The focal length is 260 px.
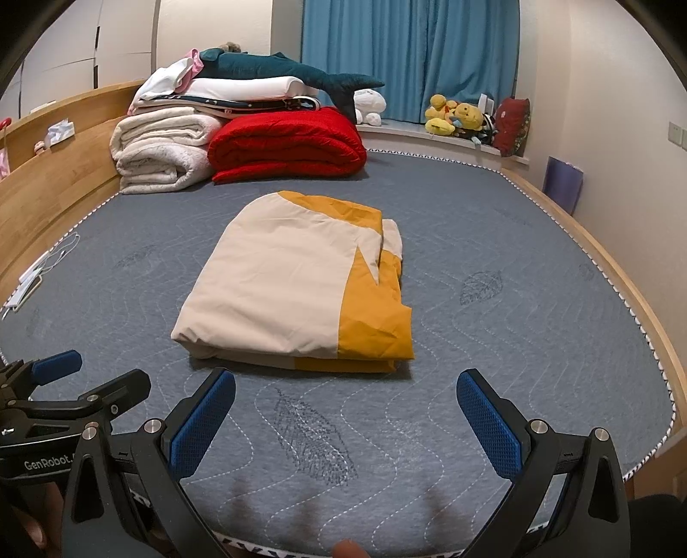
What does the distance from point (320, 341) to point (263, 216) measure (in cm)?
29.1

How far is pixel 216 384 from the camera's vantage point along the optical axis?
0.342 feet

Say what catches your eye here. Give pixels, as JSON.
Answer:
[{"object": "white cable", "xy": [47, 262]}]

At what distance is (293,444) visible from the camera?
26.2 cm

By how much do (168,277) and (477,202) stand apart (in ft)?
3.040

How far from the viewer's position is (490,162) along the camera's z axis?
1171mm

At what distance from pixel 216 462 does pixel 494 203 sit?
103.1 centimetres

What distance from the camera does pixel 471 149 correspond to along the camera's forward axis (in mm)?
1150

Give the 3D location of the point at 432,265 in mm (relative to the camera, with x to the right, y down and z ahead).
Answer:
(175, -51, 506)

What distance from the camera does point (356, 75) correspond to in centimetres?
73.7

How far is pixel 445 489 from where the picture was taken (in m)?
0.215

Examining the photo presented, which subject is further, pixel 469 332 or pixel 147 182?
pixel 147 182

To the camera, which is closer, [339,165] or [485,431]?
[485,431]

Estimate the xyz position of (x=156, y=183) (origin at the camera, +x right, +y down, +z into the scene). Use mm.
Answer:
(-768, -443, 824)

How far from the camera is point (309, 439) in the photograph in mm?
266

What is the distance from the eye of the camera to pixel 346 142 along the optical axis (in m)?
0.779

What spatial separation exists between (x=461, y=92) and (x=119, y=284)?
222.8cm

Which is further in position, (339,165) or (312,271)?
(339,165)
